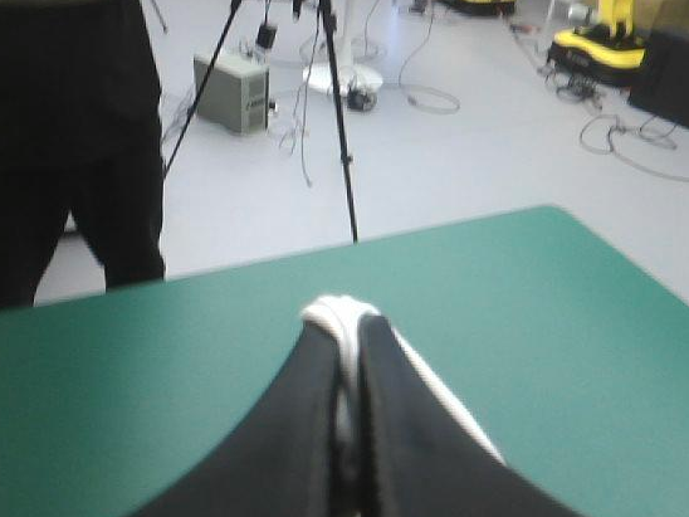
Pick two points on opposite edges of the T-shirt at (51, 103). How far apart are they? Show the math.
Real span ≈ 24.5 cm
Edge pixels: (41, 8), (58, 166)
Span in pixels = √((58 − 41)² + (166 − 8)²) = 159 px
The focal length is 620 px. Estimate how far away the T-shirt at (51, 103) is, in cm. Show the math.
Depth = focal length × real span / span in pixels = 620 × 24.5 / 159 = 95.5 cm
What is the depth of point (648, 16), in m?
3.54
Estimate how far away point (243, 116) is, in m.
2.42
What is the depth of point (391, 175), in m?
2.41
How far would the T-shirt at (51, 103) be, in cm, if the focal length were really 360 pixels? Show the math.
Depth = focal length × real span / span in pixels = 360 × 24.5 / 159 = 55.5 cm
